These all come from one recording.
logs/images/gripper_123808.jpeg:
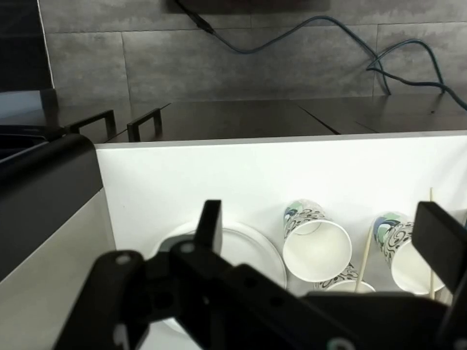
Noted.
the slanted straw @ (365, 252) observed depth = 555 millimetres
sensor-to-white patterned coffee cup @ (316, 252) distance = 509 millimetres
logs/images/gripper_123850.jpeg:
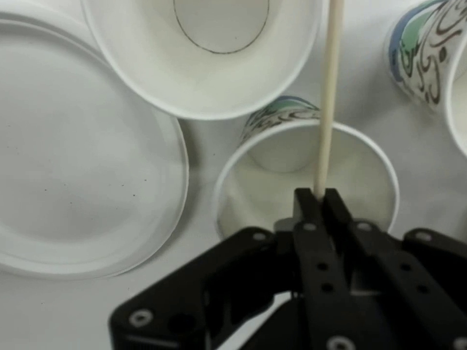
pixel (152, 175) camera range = 284 millimetres
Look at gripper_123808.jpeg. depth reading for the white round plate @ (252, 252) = 571 millimetres
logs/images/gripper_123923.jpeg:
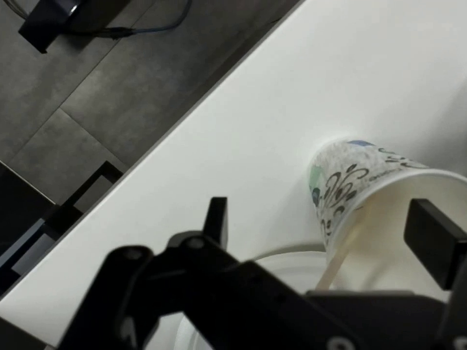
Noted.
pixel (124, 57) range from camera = 1069 millimetres
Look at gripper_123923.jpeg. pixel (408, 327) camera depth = 82 millimetres
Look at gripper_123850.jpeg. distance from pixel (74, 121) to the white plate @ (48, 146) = 32 millimetres
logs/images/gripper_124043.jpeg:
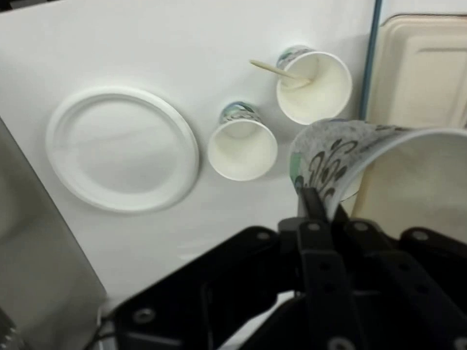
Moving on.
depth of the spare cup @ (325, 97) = 457 millimetres
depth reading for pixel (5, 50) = 489 millimetres
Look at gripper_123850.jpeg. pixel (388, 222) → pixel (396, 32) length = 133 millimetres
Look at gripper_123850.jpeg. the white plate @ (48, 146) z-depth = 279 millimetres
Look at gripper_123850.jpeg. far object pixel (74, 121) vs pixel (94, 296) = pixel (94, 296)
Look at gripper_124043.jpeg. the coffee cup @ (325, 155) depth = 177 millimetres
